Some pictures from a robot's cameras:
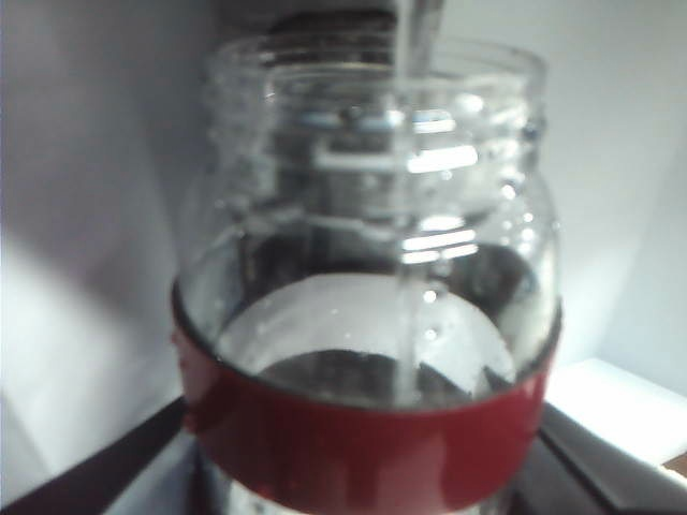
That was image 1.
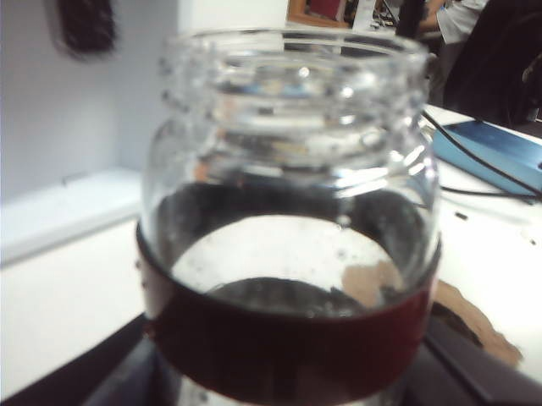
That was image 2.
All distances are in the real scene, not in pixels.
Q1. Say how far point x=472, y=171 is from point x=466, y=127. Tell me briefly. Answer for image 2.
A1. About 7.2 centimetres.

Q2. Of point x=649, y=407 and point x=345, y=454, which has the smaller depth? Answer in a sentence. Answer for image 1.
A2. Point x=345, y=454 is the nearer one.

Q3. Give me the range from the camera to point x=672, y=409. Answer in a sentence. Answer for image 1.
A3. Its depth is about 23.2 centimetres.

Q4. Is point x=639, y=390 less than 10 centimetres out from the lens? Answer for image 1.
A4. no

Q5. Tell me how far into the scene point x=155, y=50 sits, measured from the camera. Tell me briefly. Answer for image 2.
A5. 27.1 centimetres or so.

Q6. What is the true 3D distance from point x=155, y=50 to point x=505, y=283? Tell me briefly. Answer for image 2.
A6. ~32.7 centimetres

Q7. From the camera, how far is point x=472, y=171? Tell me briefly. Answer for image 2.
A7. 46.3 centimetres.

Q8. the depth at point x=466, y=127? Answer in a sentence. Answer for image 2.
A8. Point x=466, y=127 sits about 50.1 centimetres away.

